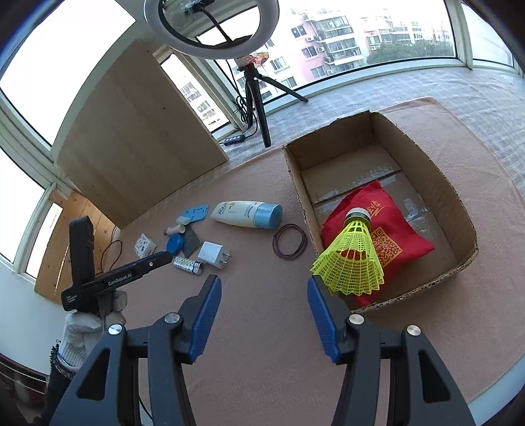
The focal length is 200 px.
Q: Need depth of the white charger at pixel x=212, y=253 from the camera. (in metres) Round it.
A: Somewhere near 0.32 metres.
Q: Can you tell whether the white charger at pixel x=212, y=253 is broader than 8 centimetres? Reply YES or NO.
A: NO
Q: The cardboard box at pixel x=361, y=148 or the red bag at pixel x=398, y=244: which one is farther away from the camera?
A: That's the cardboard box.
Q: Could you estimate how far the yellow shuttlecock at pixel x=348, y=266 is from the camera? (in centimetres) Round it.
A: Estimated at 16 centimetres.
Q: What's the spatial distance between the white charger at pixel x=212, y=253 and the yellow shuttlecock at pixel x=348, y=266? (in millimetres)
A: Just about 224 millimetres.
